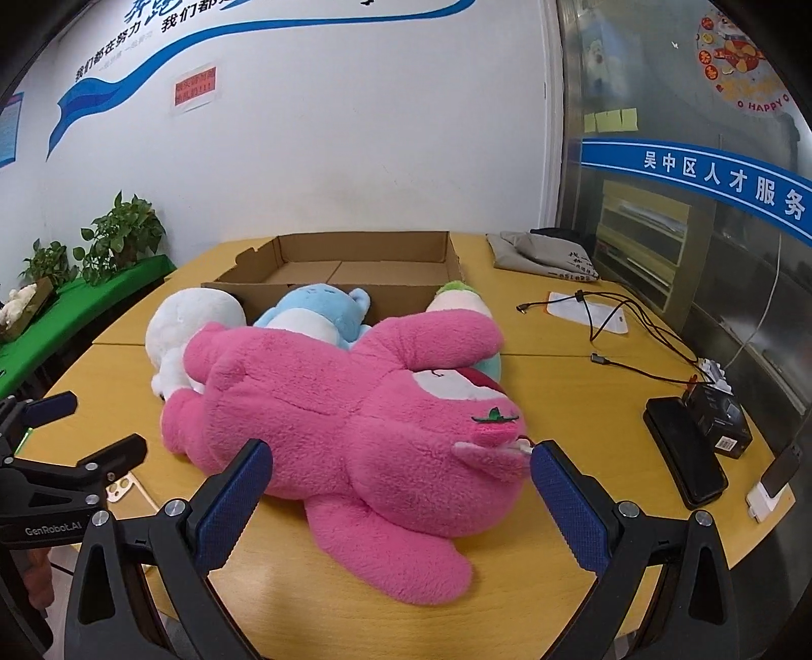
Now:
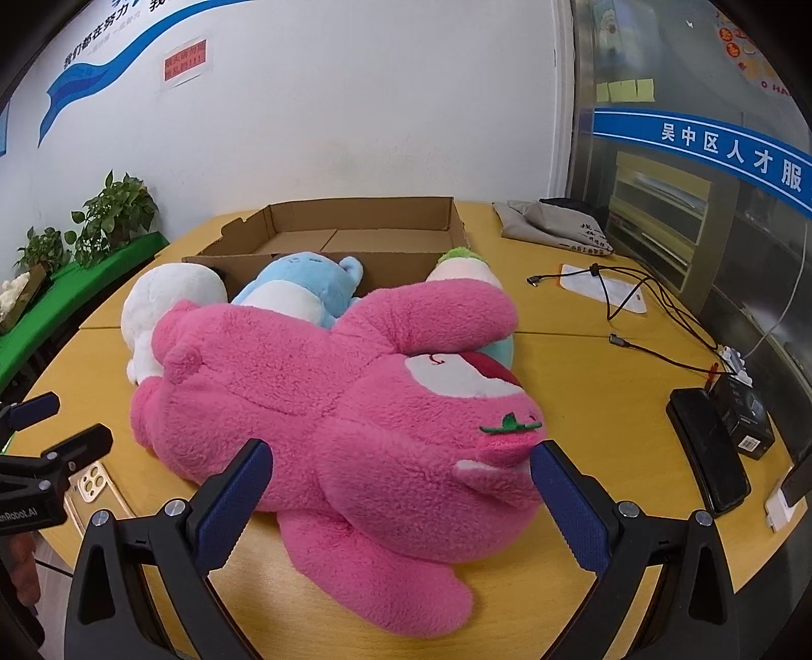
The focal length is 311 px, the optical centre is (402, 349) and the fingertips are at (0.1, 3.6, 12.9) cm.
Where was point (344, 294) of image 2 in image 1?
[355, 321]
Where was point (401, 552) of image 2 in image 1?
[412, 526]
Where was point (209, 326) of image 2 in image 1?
[251, 344]
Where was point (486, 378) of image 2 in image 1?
[477, 387]
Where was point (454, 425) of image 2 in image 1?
[452, 419]
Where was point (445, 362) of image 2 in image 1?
[444, 375]
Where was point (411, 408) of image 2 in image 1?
[419, 408]
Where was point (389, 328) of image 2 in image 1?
[398, 349]
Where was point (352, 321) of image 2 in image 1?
[368, 343]
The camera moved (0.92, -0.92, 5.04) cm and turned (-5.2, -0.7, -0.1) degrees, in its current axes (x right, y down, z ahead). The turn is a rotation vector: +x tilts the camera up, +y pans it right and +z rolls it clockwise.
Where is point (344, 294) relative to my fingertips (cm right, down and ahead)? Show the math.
Match in image 1: (355, 321)
Lens distortion: too large to triangulate
Depth ~ 33.1 cm
Right of the camera ~ -6.3 cm
Down from the camera ~ -6.0 cm
From the fingertips = (right, down, depth) - fingertips = (-6.3, -6.0, 33.1) - (0.1, 3.6, 12.9) = (-6.4, -9.6, 20.2) cm
Between the fingers? no
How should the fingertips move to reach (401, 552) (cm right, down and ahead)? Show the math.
Match in image 1: (412, 526)
Lens distortion: too large to triangulate
Depth ~ 14.2 cm
Right of the camera ~ 0.0 cm
Down from the camera ~ 10.9 cm
From the fingertips = (right, down, depth) - fingertips = (0.0, 10.9, 14.2) - (0.1, 3.6, 12.9) = (-0.1, 7.3, 1.3) cm
Between the fingers? no
